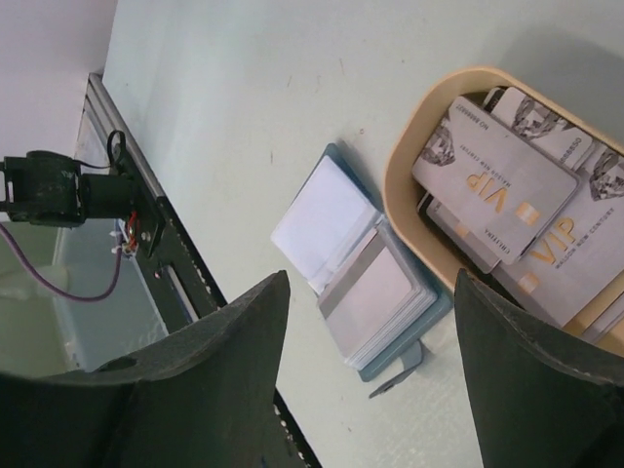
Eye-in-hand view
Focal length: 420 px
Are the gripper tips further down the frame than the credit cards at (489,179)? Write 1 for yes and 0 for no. 1
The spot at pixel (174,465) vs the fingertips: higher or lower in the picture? lower
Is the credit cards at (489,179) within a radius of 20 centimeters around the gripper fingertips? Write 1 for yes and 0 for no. 1
